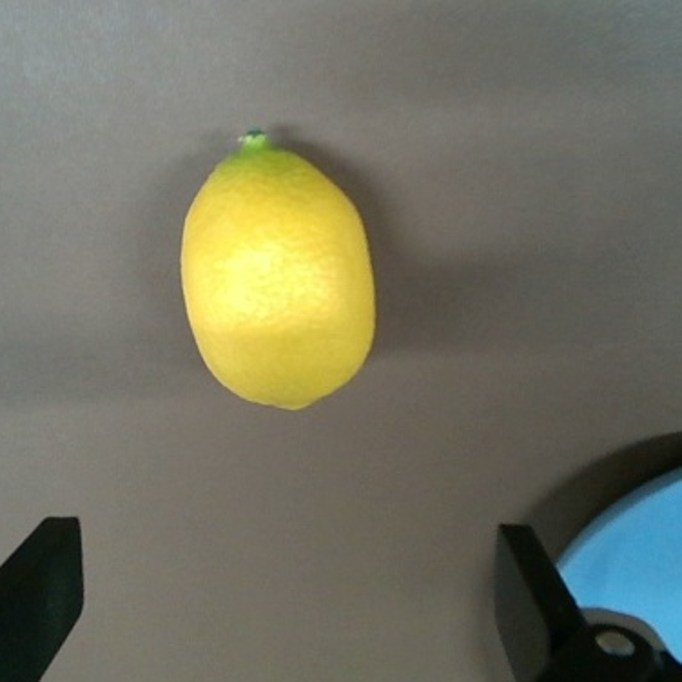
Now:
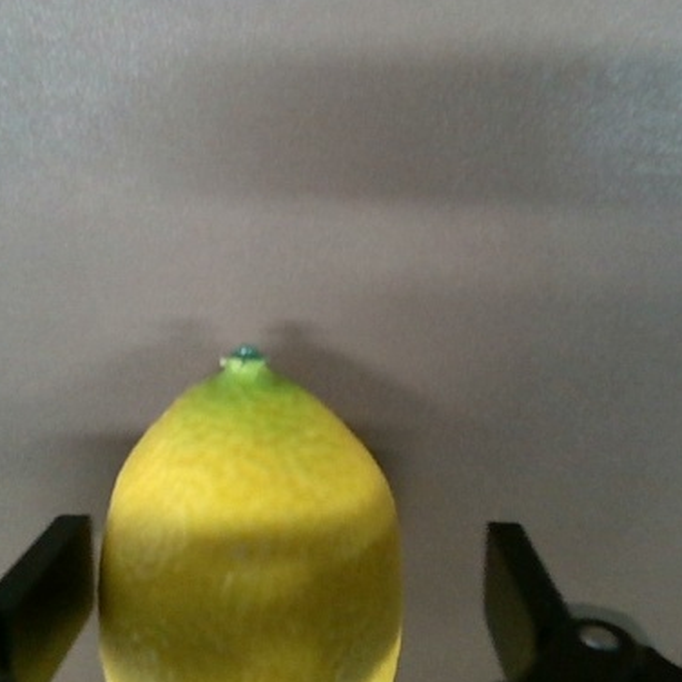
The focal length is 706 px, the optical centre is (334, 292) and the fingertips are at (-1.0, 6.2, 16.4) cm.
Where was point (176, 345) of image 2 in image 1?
[212, 153]
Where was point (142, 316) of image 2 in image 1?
[186, 129]
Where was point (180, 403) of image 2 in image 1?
[218, 167]
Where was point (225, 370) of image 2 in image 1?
[243, 143]
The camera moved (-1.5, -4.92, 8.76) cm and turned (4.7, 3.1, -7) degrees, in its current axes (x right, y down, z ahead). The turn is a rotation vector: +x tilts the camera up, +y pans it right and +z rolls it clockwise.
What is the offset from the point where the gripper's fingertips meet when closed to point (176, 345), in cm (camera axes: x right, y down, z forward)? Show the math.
Match in image 1: (212, 153)
Lens distortion: small
Corrected for the turn = (212, 153) rotated by (-4.7, -3.1, 7) degrees = (189, 195)
Parallax in y = 195 − 345 = -150 px
Pixels from centre = 195 − 292 = -97 px
Depth = (focal length × move down − pixels from centre × move ahead) ÷ parallax = (706 × (-4.92) − (-97) × 8.76) ÷ (-150) = (-3473.52 − (-849.72)) ÷ (-150) = -2623.8 ÷ (-150) = 17.5 cm
Right of the camera = (x − centre x) × depth ÷ focal length = (176 − 334) × 17.5 ÷ 706 = -3.9 cm
Down from the camera = (y − centre y) × depth ÷ focal length = (345 − 292) × 17.5 ÷ 706 = 1.3 cm
From the fingertips = (right, down, depth) − fingertips = (-3.9, 1.3, 17.5) − (-1.0, 6.2, 16.4) = (-2.9, -4.9, 1.1) cm
Is that point where the fingertips would close? no
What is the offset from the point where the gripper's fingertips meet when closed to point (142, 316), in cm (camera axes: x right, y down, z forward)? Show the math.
Match in image 1: (186, 129)
Lens distortion: small
Corrected for the turn = (186, 129) rotated by (-4.7, -3.1, 7) degrees = (166, 168)
Parallax in y = 168 − 316 = -148 px
Pixels from centre = 168 − 292 = -124 px
Depth = (focal length × move down − pixels from centre × move ahead) ÷ parallax = (706 × (-4.92) − (-124) × 8.76) ÷ (-148) = (-3473.52 − (-1086.24)) ÷ (-148) = -2387.28 ÷ (-148) = 16.1 cm
Right of the camera = (x − centre x) × depth ÷ focal length = (142 − 334) × 16.1 ÷ 706 = -4.4 cm
Down from the camera = (y − centre y) × depth ÷ focal length = (316 − 292) × 16.1 ÷ 706 = 0.5 cm
From the fingertips = (right, down, depth) − fingertips = (-4.4, 0.5, 16.1) − (-1.0, 6.2, 16.4) = (-3.4, -5.7, -0.3) cm
Is that point where the fingertips would close? no
